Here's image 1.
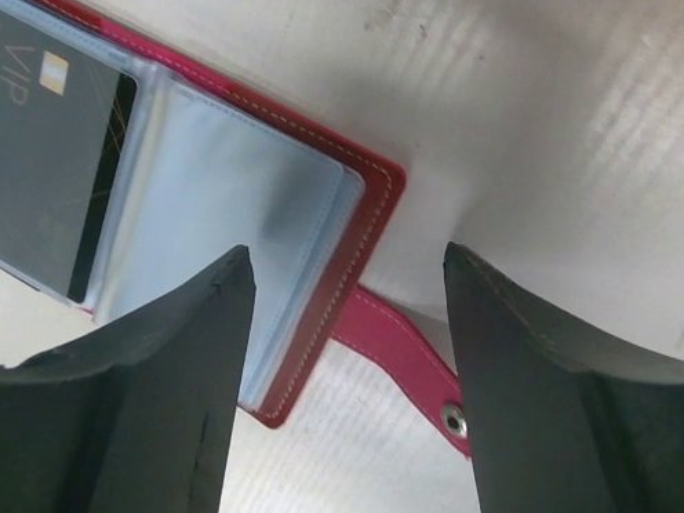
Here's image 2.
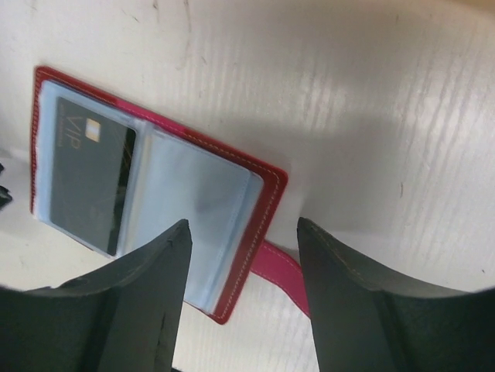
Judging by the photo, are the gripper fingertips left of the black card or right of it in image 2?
right

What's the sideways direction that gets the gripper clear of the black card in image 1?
right

